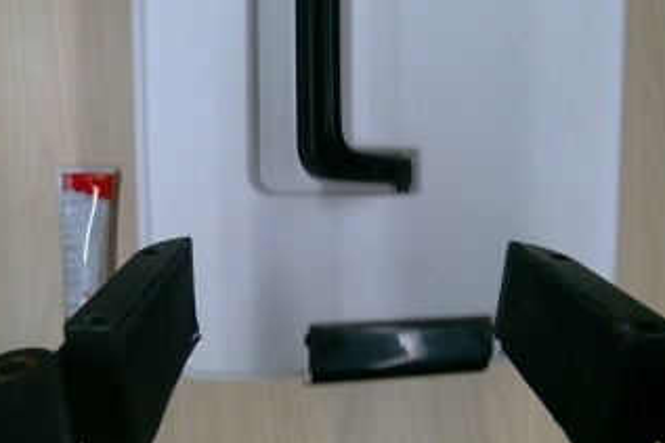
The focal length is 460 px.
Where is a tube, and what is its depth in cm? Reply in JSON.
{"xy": [87, 185], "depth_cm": 27.3}
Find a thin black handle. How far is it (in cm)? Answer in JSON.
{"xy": [330, 162], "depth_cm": 14.8}
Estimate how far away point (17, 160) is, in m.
0.269
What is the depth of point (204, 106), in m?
0.146
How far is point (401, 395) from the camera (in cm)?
31.9
